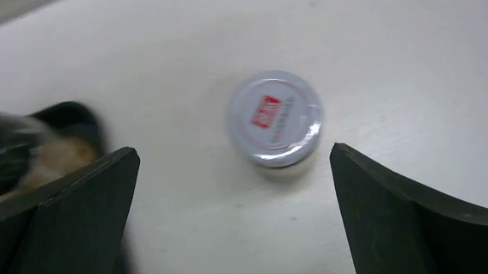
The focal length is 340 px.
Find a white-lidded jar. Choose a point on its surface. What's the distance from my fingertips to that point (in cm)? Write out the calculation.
Where the fingertips would meet: pixel (233, 153), depth ≈ 14.9 cm
White-lidded jar: pixel (274, 111), depth ≈ 21.3 cm
Ahead = object depth − fingertip depth = 21.3 − 14.9 = 6.4 cm
Right of the fingertips ≈ 2.4 cm
Down from the fingertips ≈ -1.8 cm
Total distance = √(ahead² + right² + down²) = √(6.4² + 2.4² + (-1.8)²) = 7.1 cm
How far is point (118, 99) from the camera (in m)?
0.345
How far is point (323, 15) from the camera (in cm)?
33.5
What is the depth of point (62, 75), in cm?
36.6
